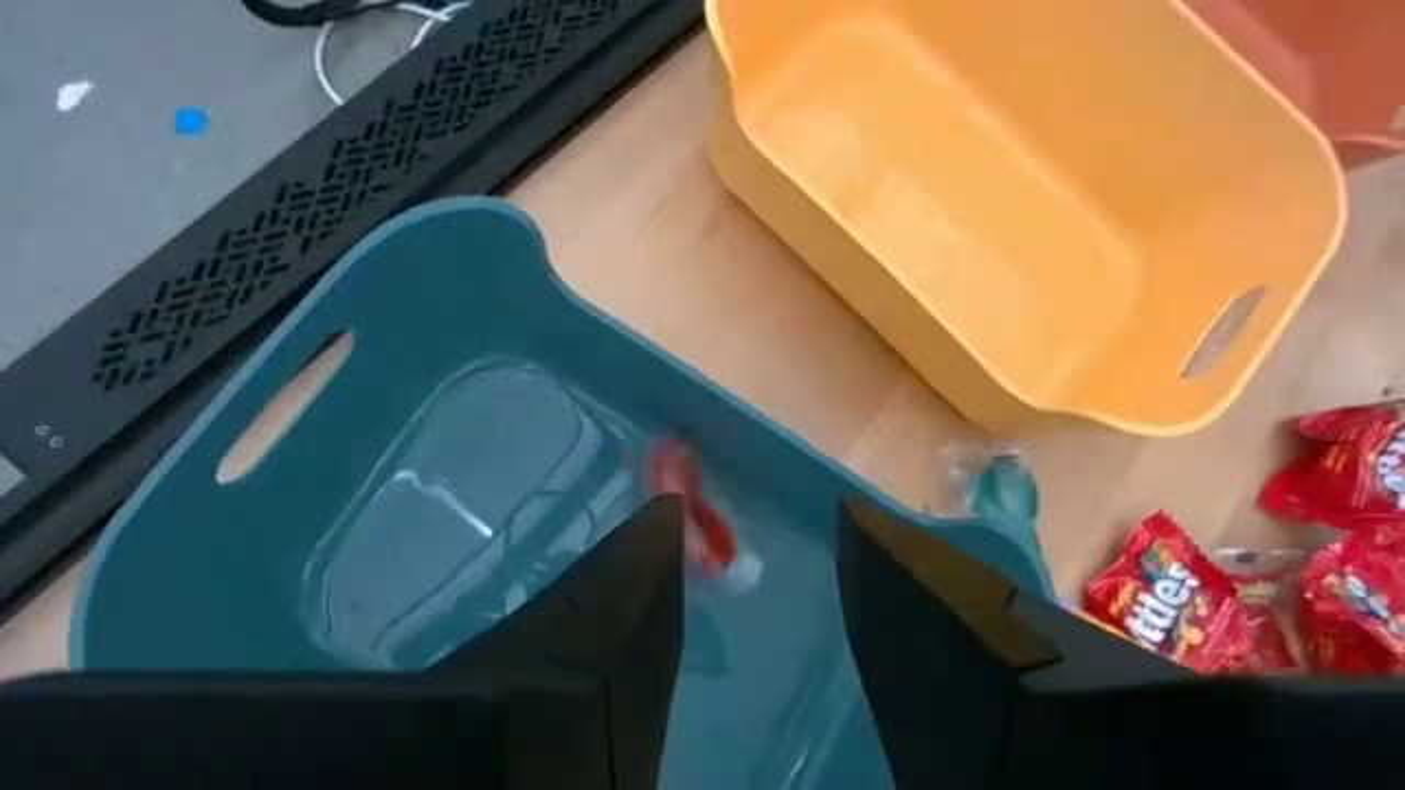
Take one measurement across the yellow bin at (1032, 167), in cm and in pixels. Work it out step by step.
Actual size ≈ 19.3 cm
Edge pixels: (762, 218), (1342, 218)
Apparent size = 1342 − 762 = 580 px
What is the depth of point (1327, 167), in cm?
23.8
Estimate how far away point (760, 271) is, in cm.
27.9
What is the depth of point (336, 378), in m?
0.212
